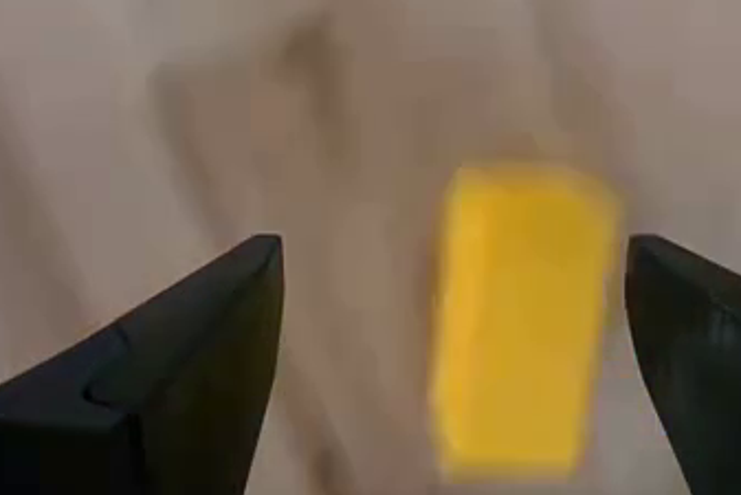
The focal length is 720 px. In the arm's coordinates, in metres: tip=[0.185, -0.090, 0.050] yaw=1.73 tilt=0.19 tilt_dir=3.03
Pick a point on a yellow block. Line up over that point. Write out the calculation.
Yellow block: pixel (520, 315)
Where the gripper would land: (425, 181)
Error right in the picture ≈ 0.016 m
Error up in the picture ≈ -0.020 m
Picture right, in the arm's axes = (cos(yaw), sin(yaw)) = (cos(1.73), sin(1.73)) = (-0.159, 0.987)
Picture up, in the arm's axes = (-sin(yaw), cos(yaw)) = (-0.987, -0.159)
Move = error right × picture right + error up × picture up = 0.016 × (-0.159, 0.987) + (-0.020) × (-0.987, -0.159) = (0.017, 0.019) m
Goal = tip + move = (0.185, -0.090) + (0.017, 0.019) = (0.202, -0.071) m
Distance to move = √(0.017² + 0.019²) = 0.025 m
Lined up to begin with (within 0.02 m)? 0.025 ≥ 0.02, so no
